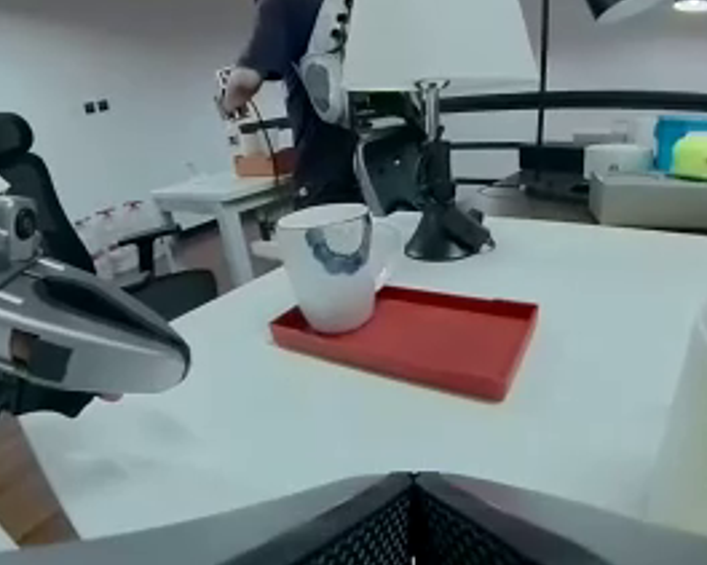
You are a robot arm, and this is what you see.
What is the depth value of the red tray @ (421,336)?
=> About 31.4 centimetres.
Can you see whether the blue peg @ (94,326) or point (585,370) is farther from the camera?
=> Not in this picture.
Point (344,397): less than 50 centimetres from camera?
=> Yes.
